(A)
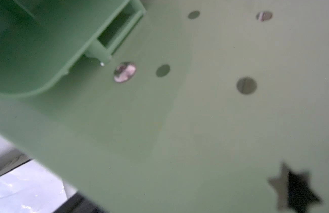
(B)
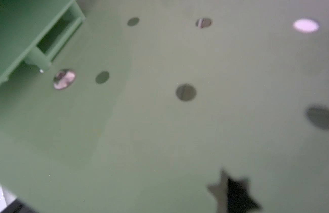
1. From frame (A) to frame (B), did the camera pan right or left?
right
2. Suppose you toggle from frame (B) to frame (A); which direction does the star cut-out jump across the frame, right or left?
right
